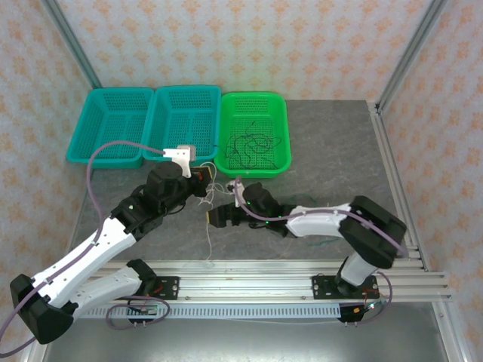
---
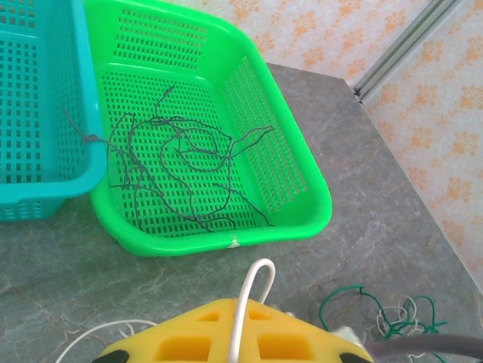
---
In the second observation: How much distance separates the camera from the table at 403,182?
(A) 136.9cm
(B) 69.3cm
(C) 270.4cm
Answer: B
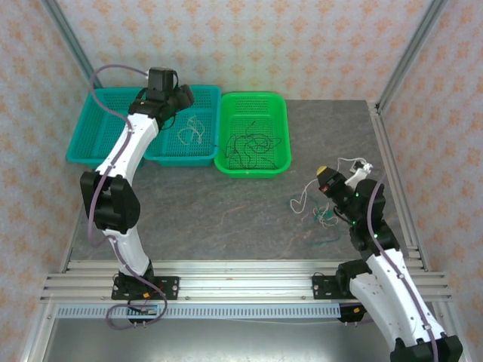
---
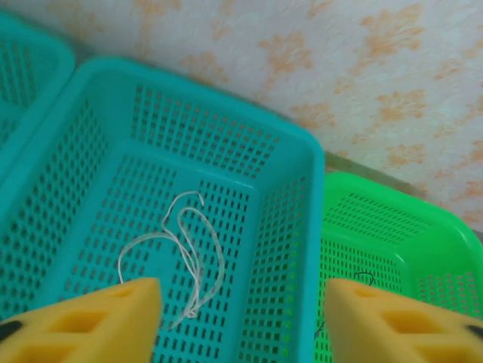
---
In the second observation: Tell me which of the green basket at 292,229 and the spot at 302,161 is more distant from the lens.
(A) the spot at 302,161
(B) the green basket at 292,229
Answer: A
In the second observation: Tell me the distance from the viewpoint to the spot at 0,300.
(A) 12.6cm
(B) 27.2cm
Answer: B
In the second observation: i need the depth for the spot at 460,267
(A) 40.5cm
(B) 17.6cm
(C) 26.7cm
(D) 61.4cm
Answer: D
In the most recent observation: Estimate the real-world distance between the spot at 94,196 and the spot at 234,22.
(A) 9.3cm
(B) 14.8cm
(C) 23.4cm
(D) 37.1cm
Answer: C
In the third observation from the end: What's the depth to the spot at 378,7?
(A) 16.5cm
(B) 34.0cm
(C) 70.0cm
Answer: C
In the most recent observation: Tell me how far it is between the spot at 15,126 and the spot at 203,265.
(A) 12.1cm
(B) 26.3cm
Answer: B
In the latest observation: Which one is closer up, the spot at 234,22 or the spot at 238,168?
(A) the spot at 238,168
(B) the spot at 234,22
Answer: B
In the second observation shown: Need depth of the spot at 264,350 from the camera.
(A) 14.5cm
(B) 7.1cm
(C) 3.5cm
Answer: B
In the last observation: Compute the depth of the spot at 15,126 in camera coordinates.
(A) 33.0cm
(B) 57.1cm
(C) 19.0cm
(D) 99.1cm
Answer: A
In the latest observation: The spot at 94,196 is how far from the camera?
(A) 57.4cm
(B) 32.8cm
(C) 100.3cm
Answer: B
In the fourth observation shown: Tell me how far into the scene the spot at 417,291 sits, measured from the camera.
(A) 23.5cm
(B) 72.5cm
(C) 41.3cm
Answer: C
